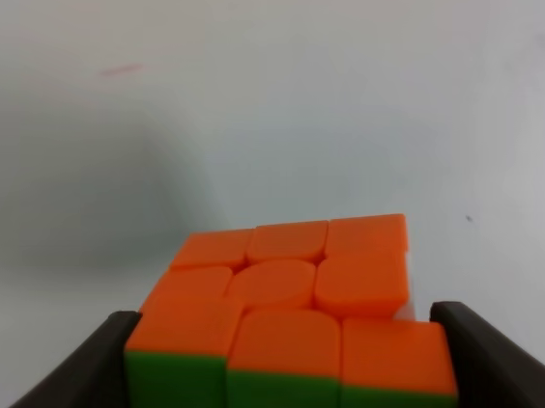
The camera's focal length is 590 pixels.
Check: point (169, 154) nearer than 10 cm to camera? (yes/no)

No.

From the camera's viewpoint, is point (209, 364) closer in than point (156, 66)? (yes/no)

Yes.

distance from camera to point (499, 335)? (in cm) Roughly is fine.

10

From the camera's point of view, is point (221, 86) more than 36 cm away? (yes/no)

No.

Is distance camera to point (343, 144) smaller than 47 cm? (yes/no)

Yes.

